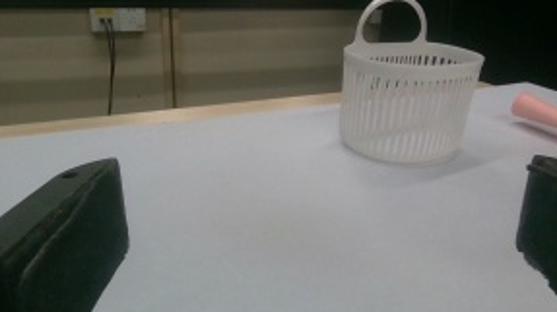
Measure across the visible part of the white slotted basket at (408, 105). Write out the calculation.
Real size: about 12.0 cm
Edge pixels: (344, 64), (471, 100)
Size in pixels = sqrt((471 - 344)^2 + (100 - 64)^2) = 132 px
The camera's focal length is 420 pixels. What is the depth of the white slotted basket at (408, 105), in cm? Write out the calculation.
Distance = focal length * real size / size in pixels = 420 * 12.0 / 132 = 38.2 cm
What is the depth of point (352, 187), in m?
0.346
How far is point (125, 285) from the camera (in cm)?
23.3
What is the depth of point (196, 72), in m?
1.558
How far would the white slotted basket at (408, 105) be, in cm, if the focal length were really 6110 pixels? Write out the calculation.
Distance = focal length * real size / size in pixels = 6110 * 12.0 / 132 = 555.5 cm
